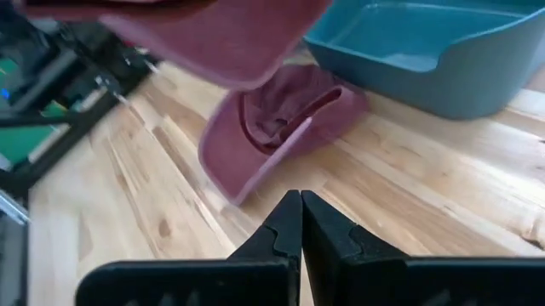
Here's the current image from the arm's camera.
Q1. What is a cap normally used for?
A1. Wearing on the head

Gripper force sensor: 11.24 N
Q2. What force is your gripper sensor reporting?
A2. 11.24 N

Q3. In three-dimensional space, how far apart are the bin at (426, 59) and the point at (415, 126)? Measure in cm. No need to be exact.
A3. Around 9cm, point to point.

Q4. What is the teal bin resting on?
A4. A light wooden surface

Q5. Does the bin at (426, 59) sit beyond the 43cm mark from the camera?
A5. No.

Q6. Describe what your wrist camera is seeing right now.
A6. A black gripper points at a light wooden surface with a dusky pink cap on it, another reddish-pink item blurred close to the camera, a teal plastic bin at the upper right and blurry dark equipment at the left.

